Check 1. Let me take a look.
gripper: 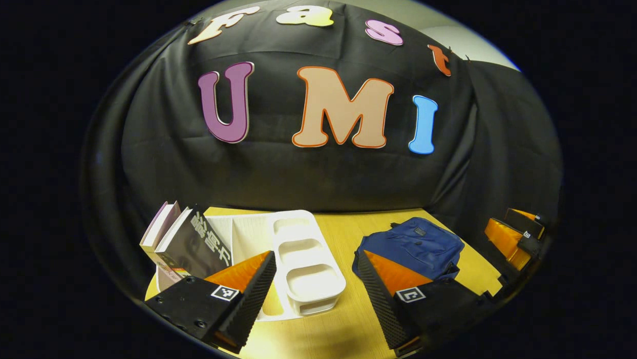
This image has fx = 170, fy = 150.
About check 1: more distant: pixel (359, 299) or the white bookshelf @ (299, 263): Pixel (359, 299)
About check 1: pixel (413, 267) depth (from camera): 31.9 centimetres
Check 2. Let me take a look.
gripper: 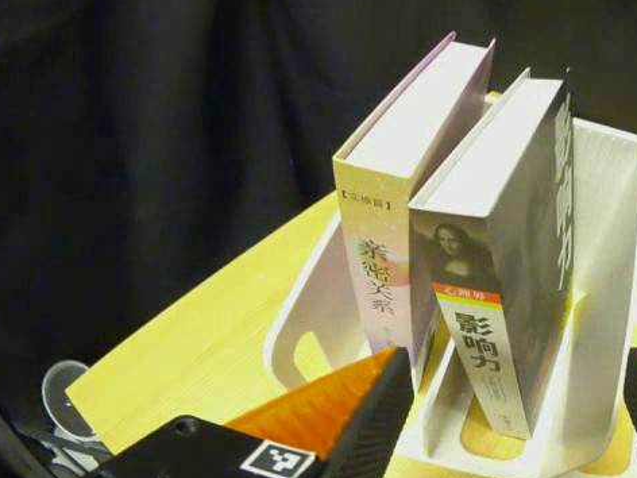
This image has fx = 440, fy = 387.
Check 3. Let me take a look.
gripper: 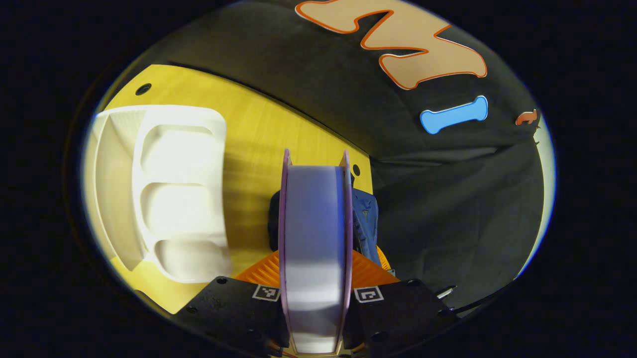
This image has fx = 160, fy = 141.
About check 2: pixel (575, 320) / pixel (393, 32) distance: 49.9 centimetres
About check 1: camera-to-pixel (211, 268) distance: 22.0 centimetres
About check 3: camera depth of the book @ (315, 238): 7.6 centimetres
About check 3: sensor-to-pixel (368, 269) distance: 9.6 centimetres
